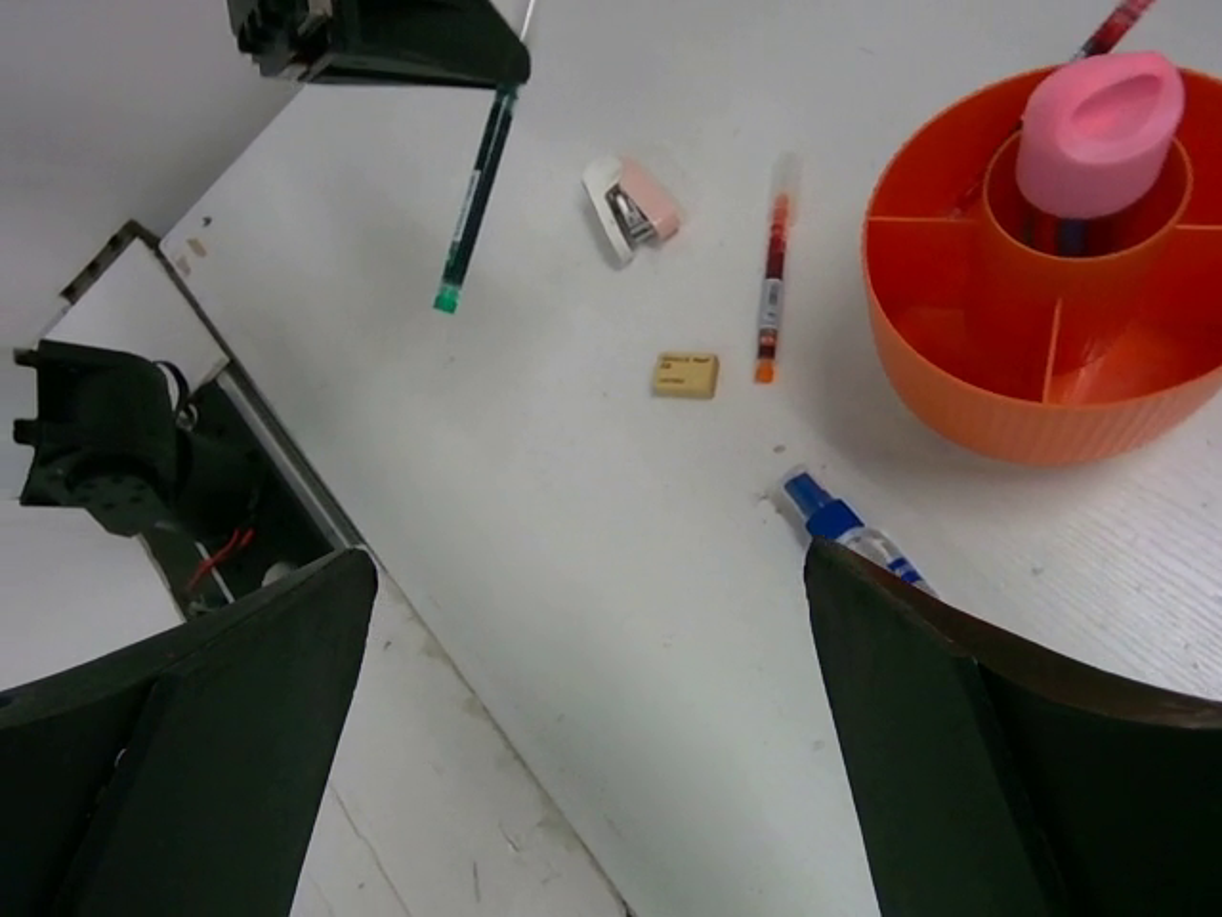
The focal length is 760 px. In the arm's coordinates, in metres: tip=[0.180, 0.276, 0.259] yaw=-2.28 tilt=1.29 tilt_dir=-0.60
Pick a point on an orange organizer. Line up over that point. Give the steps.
Orange organizer: at (1037, 358)
Where the gripper would land: (783, 685)
Gap right in the image ≈ 0.120 m
Gap up in the image ≈ 0.109 m
Image right, in the arm's axes = (cos(yaw), sin(yaw)) = (cos(-2.28), sin(-2.28)) = (-0.651, -0.759)
Image up, in the arm's axes = (-sin(yaw), cos(yaw)) = (0.759, -0.651)
Move = gap right × image right + gap up × image up = 0.120 × (-0.651, -0.759) + 0.109 × (0.759, -0.651) = (0.005, -0.162) m
Target = tip + move = (0.180, 0.276) + (0.005, -0.162) = (0.185, 0.114) m
Length of the move = √(0.005² + (-0.162)²) = 0.162 m
Lined up before the move (within 0.02 m)? 0.162 ≥ 0.02, so no
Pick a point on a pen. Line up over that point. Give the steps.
Pen: at (783, 214)
Where the gripper would land: (783, 685)
Gap right in the image ≈ 0.026 m
Gap up in the image ≈ 0.253 m
Image right, in the arm's axes = (cos(yaw), sin(yaw)) = (cos(-2.28), sin(-2.28)) = (-0.651, -0.759)
Image up, in the arm's axes = (-sin(yaw), cos(yaw)) = (0.759, -0.651)
Move = gap right × image right + gap up × image up = 0.026 × (-0.651, -0.759) + 0.253 × (0.759, -0.651) = (0.175, -0.184) m
Target = tip + move = (0.180, 0.276) + (0.175, -0.184) = (0.355, 0.092) m
Length of the move = √(0.175² + (-0.184)²) = 0.254 m
Lined up before the move (within 0.02 m)? 0.254 ≥ 0.02, so no
